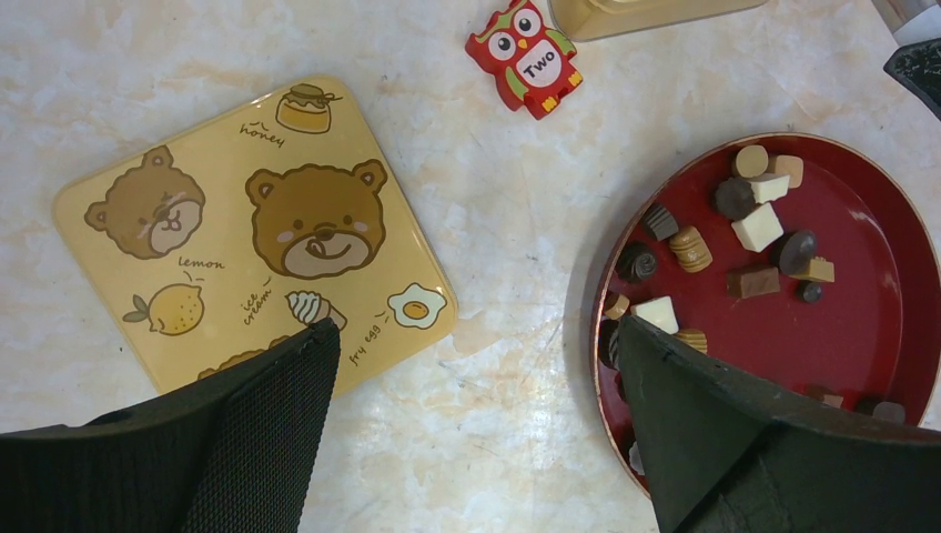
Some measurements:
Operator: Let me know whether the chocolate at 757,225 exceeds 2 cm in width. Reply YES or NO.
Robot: YES.
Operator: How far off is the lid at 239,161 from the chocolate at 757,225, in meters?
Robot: 0.351 m.
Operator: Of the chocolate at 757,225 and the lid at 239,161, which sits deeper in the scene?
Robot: The chocolate.
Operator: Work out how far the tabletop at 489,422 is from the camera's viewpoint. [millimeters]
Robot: 337 mm.
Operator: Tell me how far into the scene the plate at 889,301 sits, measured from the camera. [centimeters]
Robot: 39.7 cm.
